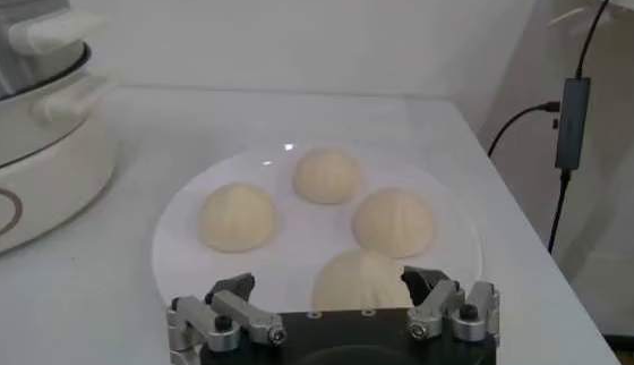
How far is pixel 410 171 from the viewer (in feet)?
1.561

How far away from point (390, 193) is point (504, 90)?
0.468 meters

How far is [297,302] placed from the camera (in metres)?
0.317

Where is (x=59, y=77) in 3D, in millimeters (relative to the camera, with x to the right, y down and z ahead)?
(-247, -100, 352)

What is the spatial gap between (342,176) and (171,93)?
438mm

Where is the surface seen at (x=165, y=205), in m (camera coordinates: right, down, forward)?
(-0.178, 0.027, 0.435)

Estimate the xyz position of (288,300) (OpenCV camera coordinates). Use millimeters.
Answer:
(-25, 102, 318)

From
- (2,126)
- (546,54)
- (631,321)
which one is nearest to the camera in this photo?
(2,126)

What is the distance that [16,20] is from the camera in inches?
12.12

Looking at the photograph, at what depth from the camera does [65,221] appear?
40.0cm

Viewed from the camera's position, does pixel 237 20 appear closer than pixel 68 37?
No

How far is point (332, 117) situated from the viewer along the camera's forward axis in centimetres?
64.6

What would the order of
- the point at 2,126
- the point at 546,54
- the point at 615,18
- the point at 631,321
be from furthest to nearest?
1. the point at 631,321
2. the point at 546,54
3. the point at 615,18
4. the point at 2,126

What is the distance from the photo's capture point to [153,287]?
13.17 inches

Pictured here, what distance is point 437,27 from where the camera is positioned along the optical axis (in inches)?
25.56

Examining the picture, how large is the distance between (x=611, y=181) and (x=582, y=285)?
209mm

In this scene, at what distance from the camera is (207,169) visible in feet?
1.514

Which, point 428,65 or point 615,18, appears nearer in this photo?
point 615,18

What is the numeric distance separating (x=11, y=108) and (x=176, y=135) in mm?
262

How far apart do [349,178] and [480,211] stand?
6.29 inches

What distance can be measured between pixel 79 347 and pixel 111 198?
204mm

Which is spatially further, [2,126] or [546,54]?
[546,54]

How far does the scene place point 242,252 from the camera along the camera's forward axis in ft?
1.194
